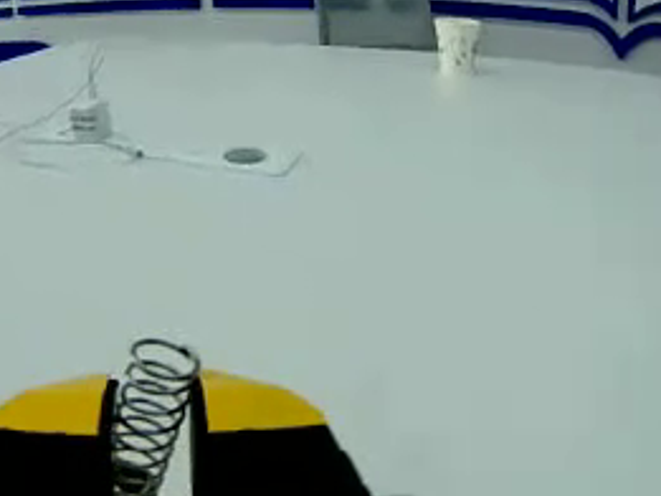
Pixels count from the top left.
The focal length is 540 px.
Estimate how far from the lens the paper cup at [457, 41] is. Give it in cm. Digits only.
Answer: 74.8
What distance separates the paper cup at [457, 41] from the spot at [239, 77]? Give it in cm. Digits only.
Answer: 33.9
Depth reading at the spot at [219, 16]? Give it in cm. Digits only.
Answer: 215.6
Please verify whether the lens is less than 15 centimeters from the spot at [302, 234]. (Y/N)
Answer: N.
Tell me the distance from the camera to the spot at [62, 378]. Give it in cm. Digits only.
Answer: 22.3
Please determine whether the spot at [444, 274] is closer to the camera than the spot at [239, 77]. (Y/N)
Answer: Y.
what is distance of the spot at [338, 256] to the camera
Give it in cm. Digits only.
Answer: 33.8
